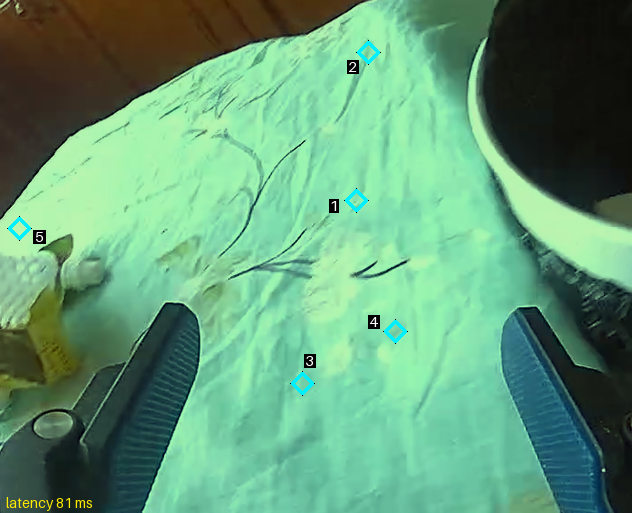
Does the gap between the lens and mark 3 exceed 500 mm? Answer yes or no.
No.
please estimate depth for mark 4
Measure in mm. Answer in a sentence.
The distance between the lens and mark 4 is 199 mm.
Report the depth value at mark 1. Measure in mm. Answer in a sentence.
Mark 1 appears at a camera distance of 254 mm.
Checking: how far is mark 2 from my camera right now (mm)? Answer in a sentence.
The scene depth at mark 2 is 327 mm.
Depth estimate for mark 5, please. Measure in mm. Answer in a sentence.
From where the picture was taken, mark 5 is about 492 mm away.
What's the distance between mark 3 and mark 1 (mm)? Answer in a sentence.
The 3D distance between mark 3 and mark 1 comes to 90 mm.
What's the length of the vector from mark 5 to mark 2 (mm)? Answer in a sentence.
The direct distance between mark 5 and mark 2 works out to 375 mm.
